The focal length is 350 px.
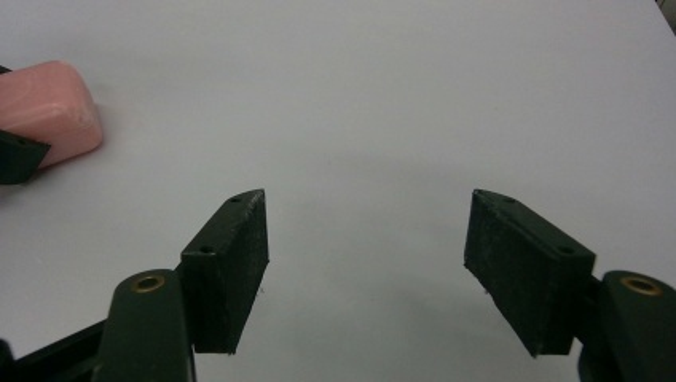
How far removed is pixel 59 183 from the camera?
0.521 ft

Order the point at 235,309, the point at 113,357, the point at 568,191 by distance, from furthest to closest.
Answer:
the point at 568,191
the point at 235,309
the point at 113,357

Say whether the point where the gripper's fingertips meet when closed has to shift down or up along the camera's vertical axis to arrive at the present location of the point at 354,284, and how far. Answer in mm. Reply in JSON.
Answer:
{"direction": "down", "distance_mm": 25}

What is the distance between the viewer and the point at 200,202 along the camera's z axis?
0.493 ft

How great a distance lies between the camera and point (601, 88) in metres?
0.198

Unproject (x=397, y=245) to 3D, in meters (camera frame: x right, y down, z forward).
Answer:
(0.024, 0.021, 0.135)

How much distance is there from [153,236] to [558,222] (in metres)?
0.165

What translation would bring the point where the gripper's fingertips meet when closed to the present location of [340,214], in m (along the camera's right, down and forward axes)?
(-0.007, 0.001, 0.033)

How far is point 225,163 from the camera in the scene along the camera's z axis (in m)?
0.165

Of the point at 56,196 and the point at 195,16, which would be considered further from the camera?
the point at 195,16

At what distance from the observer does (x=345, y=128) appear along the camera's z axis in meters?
0.179

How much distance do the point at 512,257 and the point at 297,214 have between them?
0.088 meters

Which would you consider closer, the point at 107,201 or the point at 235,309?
the point at 235,309

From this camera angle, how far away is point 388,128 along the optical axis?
0.179 metres

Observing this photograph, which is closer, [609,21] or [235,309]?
[235,309]

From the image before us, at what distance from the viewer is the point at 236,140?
6.89 inches

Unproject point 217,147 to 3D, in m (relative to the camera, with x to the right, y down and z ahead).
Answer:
(-0.059, -0.022, 0.172)

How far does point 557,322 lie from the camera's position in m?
0.069

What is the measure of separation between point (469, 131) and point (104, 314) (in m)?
0.176

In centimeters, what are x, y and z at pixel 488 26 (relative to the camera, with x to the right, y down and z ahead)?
(10.9, -11.9, 24.6)

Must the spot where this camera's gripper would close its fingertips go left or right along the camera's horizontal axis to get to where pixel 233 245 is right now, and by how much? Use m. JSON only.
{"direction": "left", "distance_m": 0.030}

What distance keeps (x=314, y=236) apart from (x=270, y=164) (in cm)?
4.6

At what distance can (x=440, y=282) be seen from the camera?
0.125 m

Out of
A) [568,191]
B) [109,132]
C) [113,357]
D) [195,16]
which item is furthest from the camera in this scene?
[195,16]

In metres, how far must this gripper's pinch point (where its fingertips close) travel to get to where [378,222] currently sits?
0.031

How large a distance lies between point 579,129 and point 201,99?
20.4cm

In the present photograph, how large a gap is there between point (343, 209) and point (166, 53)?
17.6 centimetres
